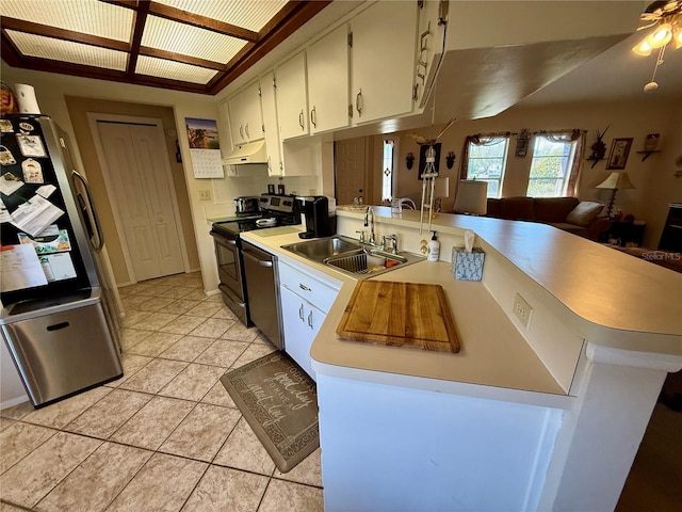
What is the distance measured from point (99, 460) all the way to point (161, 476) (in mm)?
384

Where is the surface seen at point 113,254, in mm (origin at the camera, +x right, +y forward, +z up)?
(-3009, 3471, 21)

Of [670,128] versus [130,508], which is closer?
[130,508]

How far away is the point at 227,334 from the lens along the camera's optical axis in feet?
8.02

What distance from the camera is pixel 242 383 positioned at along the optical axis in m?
1.85

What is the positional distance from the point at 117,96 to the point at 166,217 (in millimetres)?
1615

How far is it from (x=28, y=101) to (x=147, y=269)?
2.54 m

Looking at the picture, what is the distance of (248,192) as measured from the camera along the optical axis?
3.46 metres

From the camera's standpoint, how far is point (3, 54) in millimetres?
1886

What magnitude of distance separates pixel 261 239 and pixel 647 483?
8.02 ft

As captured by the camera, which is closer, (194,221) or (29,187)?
(29,187)

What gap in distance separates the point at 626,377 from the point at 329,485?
3.00ft

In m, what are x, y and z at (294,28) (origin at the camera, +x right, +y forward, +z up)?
(-0.28, 1.61, 1.40)

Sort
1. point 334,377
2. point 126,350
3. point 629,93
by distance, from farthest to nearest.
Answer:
point 629,93
point 126,350
point 334,377

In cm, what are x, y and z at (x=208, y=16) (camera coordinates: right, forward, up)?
(-80, 159, 145)

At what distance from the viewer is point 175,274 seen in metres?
3.98

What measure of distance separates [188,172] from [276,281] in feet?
6.59

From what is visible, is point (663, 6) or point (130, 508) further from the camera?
point (663, 6)

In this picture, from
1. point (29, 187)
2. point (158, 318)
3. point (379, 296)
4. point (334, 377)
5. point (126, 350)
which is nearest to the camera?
point (334, 377)

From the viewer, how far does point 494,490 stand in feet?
2.45

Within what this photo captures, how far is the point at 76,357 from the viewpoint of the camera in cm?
175

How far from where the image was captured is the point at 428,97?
114cm

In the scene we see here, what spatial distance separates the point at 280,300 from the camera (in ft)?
6.42
